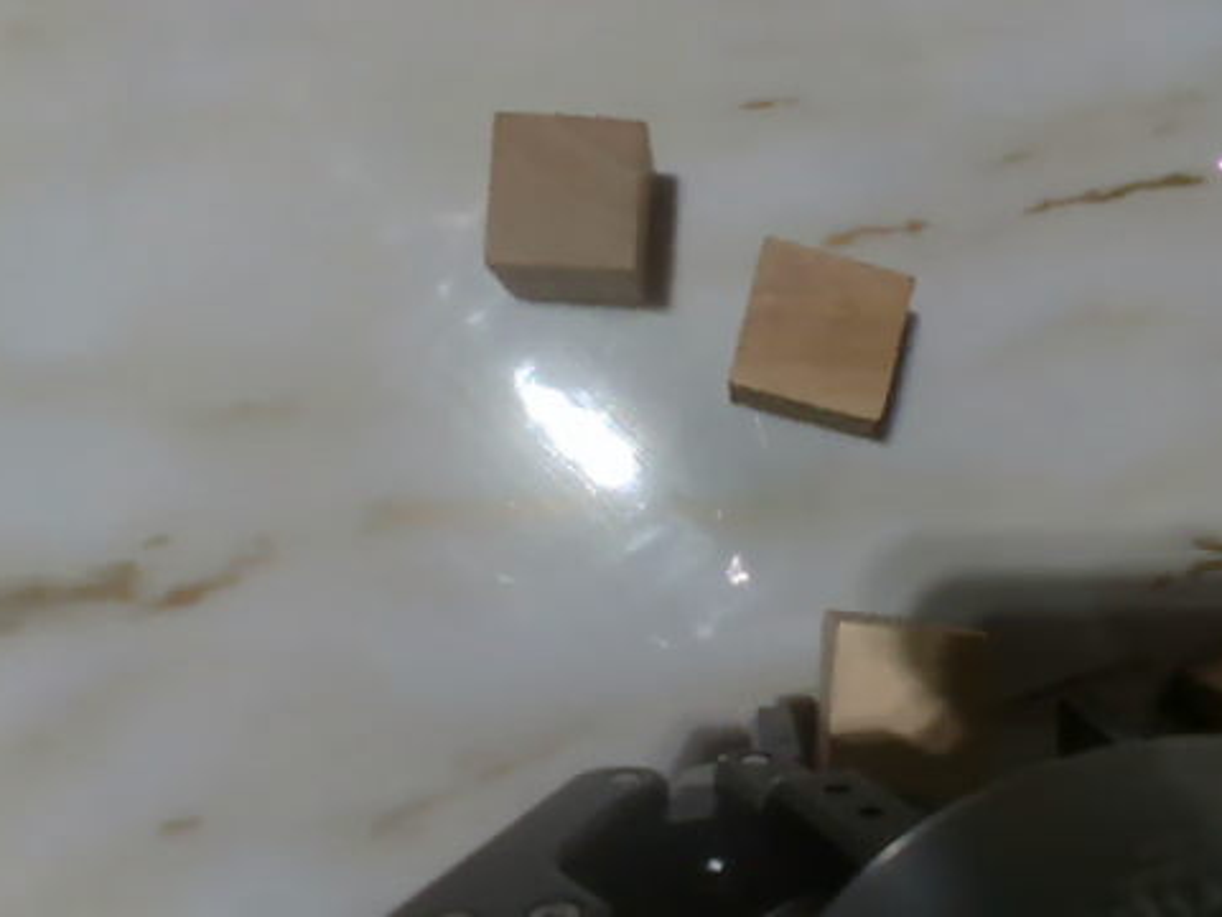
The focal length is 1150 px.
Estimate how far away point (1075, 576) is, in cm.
24.5
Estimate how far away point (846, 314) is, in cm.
21.8
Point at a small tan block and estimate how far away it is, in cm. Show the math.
Location: (823, 332)
Opposite edges: (747, 319), (900, 357)
Size in pixels = √((900 − 747)² + (357 − 319)²) = 158 px
True size ≈ 3.0 cm
Distance = focal length × true size ÷ size in pixels = 1150 × 3.0 ÷ 158 = 21.8 cm
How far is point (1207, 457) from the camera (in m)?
0.25
